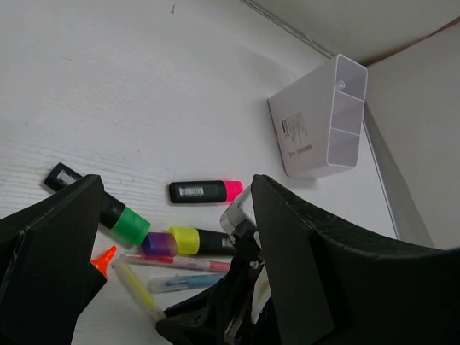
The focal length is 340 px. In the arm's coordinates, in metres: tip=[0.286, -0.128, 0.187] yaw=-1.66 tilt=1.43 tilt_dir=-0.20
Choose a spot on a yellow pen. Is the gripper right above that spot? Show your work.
Yellow pen: pixel (127, 276)
Spot straight below the gripper: (51, 249)
Gap right in the picture ≈ 0.073 m
Gap up in the picture ≈ -0.016 m
Picture right, in the arm's axes = (cos(yaw), sin(yaw)) = (cos(-1.66), sin(-1.66)) = (-0.089, -0.996)
Picture up, in the arm's axes = (-sin(yaw), cos(yaw)) = (0.996, -0.089)
Move = gap right · picture right + gap up · picture up = 0.073 · (-0.089, -0.996) + (-0.016) · (0.996, -0.089) = (-0.022, -0.071) m
New position = tip + move = (0.286, -0.128) + (-0.022, -0.071) = (0.264, -0.199) m
Length of the move = √((-0.022)² + (-0.071)²) = 0.074 m
Lined up (within 0.02 m)? 0.074 ≥ 0.02, so no
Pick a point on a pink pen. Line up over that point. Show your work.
Pink pen: pixel (183, 263)
Spot straight below the gripper: (51, 249)
Gap right in the picture ≈ 0.135 m
Gap up in the picture ≈ 0.002 m
Picture right, in the arm's axes = (cos(yaw), sin(yaw)) = (cos(-1.66), sin(-1.66)) = (-0.089, -0.996)
Picture up, in the arm's axes = (-sin(yaw), cos(yaw)) = (0.996, -0.089)
Move = gap right · picture right + gap up · picture up = 0.135 · (-0.089, -0.996) + 0.002 · (0.996, -0.089) = (-0.010, -0.135) m
New position = tip + move = (0.286, -0.128) + (-0.010, -0.135) = (0.276, -0.263) m
Length of the move = √((-0.010)² + (-0.135)²) = 0.135 m
Lined up before moving (within 0.02 m)? 0.135 ≥ 0.02, so no
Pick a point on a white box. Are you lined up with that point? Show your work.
White box: pixel (317, 112)
Spot straight below the gripper: (51, 249)
Gap right in the picture ≈ 0.311 m
Gap up in the picture ≈ 0.216 m
Picture right, in the arm's axes = (cos(yaw), sin(yaw)) = (cos(-1.66), sin(-1.66)) = (-0.089, -0.996)
Picture up, in the arm's axes = (-sin(yaw), cos(yaw)) = (0.996, -0.089)
Move = gap right · picture right + gap up · picture up = 0.311 · (-0.089, -0.996) + 0.216 · (0.996, -0.089) = (0.187, -0.329) m
New position = tip + move = (0.286, -0.128) + (0.187, -0.329) = (0.473, -0.457) m
Length of the move = √(0.187² + (-0.329)²) = 0.378 m
Lined up (within 0.02 m)? 0.378 ≥ 0.02, so no
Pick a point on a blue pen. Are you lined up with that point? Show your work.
Blue pen: pixel (165, 284)
Spot straight below the gripper: (51, 249)
Gap right in the picture ≈ 0.112 m
Gap up in the picture ≈ -0.021 m
Picture right, in the arm's axes = (cos(yaw), sin(yaw)) = (cos(-1.66), sin(-1.66)) = (-0.089, -0.996)
Picture up, in the arm's axes = (-sin(yaw), cos(yaw)) = (0.996, -0.089)
Move = gap right · picture right + gap up · picture up = 0.112 · (-0.089, -0.996) + (-0.021) · (0.996, -0.089) = (-0.031, -0.110) m
New position = tip + move = (0.286, -0.128) + (-0.031, -0.110) = (0.255, -0.238) m
Length of the move = √((-0.031)² + (-0.110)²) = 0.114 m
Lined up (within 0.02 m)? 0.114 ≥ 0.02, so no
